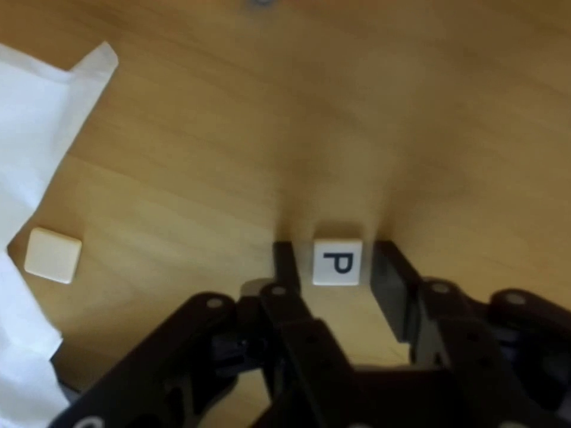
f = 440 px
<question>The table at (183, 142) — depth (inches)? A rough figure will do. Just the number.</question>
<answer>6</answer>
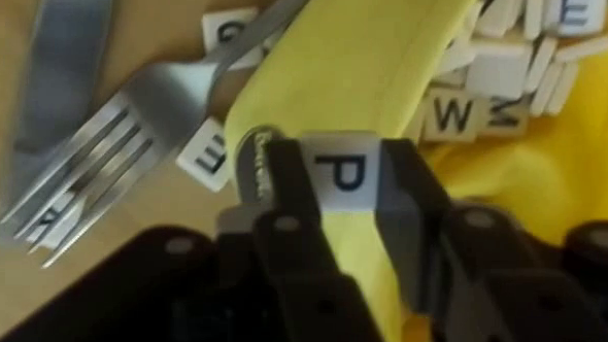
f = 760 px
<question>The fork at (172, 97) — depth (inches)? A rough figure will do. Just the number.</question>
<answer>9</answer>
